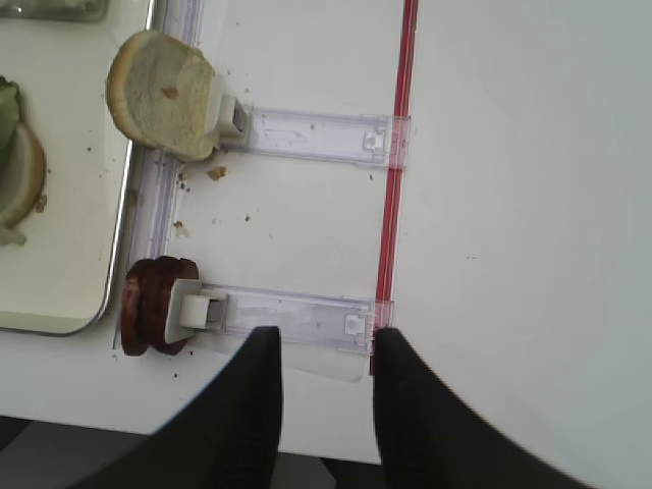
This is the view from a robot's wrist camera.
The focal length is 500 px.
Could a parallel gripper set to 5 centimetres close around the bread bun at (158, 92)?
No
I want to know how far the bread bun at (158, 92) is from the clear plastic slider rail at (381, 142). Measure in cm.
15 centimetres
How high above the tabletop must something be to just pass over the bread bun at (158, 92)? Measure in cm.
8 centimetres
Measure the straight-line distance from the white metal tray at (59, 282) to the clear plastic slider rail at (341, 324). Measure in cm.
20 centimetres
